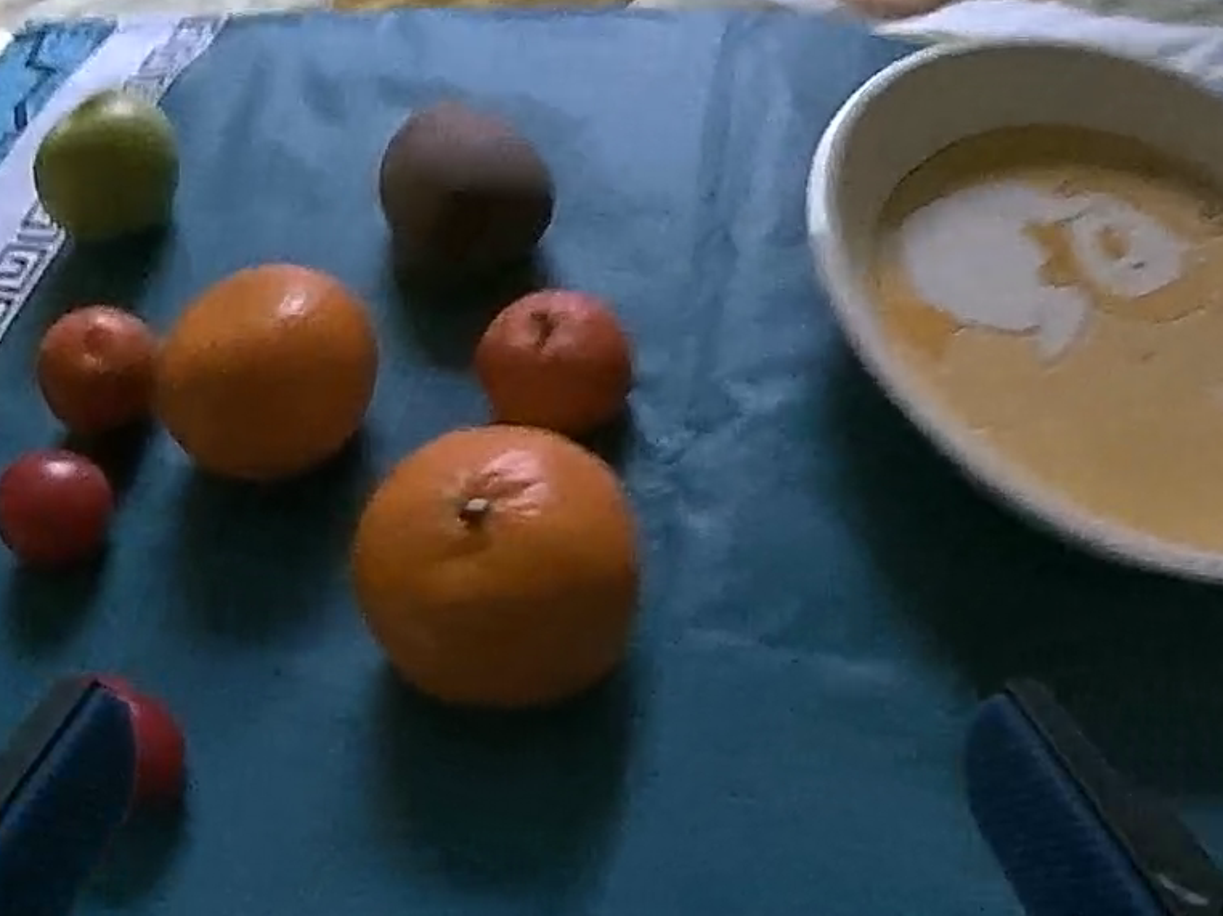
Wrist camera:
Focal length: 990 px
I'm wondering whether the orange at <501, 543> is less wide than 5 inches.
Yes.
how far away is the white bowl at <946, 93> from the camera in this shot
11.1 inches.
